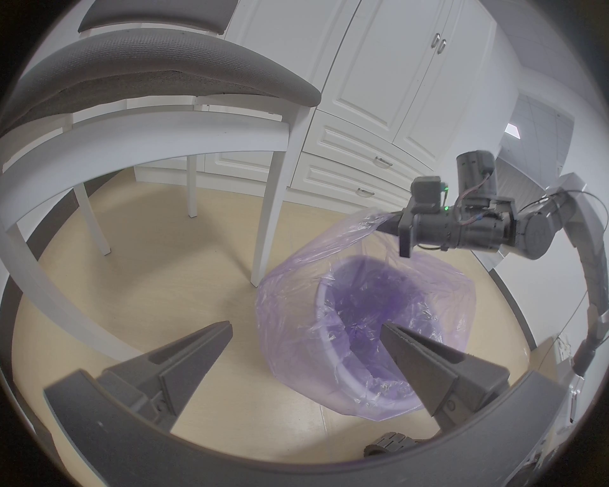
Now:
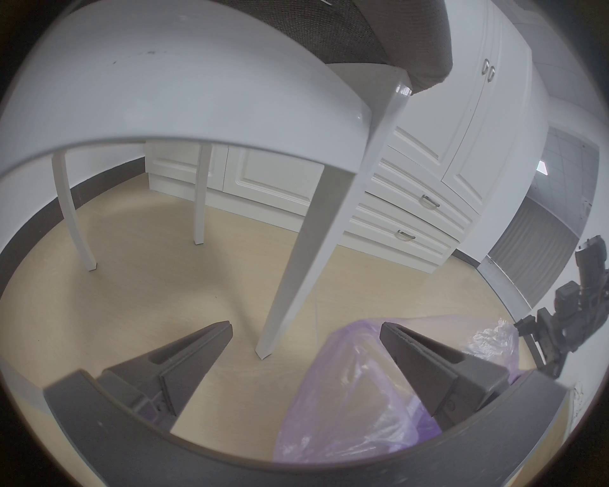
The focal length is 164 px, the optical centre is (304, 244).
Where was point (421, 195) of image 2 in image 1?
[375, 157]
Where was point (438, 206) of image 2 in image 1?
[391, 165]
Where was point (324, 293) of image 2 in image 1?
[298, 241]
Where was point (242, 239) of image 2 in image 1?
[227, 208]
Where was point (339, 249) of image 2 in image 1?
[307, 209]
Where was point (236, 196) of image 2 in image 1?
[216, 174]
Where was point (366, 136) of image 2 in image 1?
[287, 135]
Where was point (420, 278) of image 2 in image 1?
hidden
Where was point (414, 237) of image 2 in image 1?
[373, 193]
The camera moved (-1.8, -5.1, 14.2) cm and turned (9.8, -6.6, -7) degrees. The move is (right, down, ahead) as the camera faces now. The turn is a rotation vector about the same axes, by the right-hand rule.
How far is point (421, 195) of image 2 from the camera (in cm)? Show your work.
Same point in image 1: (375, 157)
Lens distortion: too large to triangulate
Estimated depth ≈ 56.3 cm
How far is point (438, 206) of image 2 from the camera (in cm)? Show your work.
Same point in image 1: (391, 165)
Lens distortion: too large to triangulate
Estimated depth ≈ 58.0 cm
